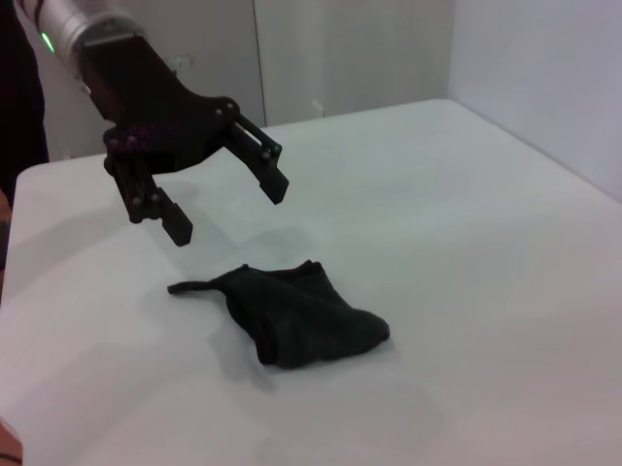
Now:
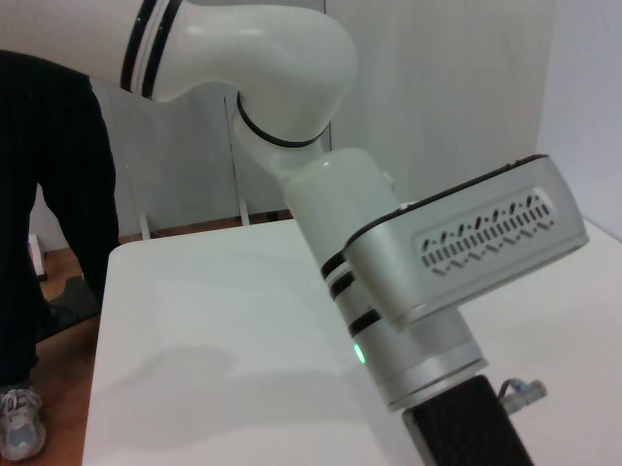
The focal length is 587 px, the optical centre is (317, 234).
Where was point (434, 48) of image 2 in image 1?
out of view
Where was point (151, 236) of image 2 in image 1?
hidden
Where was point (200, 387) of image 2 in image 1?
[113, 296]
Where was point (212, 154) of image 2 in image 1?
hidden
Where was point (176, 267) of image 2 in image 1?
[87, 187]
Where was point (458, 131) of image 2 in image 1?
[383, 51]
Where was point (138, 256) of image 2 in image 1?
[47, 178]
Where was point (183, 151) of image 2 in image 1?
hidden
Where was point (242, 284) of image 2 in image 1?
hidden
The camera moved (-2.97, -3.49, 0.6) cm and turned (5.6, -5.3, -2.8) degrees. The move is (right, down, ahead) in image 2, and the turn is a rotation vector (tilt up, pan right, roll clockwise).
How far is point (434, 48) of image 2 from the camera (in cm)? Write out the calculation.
Same point in image 1: out of view, so can't triangulate
Depth by eye ~ 132.6 cm
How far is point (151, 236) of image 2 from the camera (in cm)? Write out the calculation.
Same point in image 1: hidden, so can't triangulate
Depth by eye ~ 213.1 cm
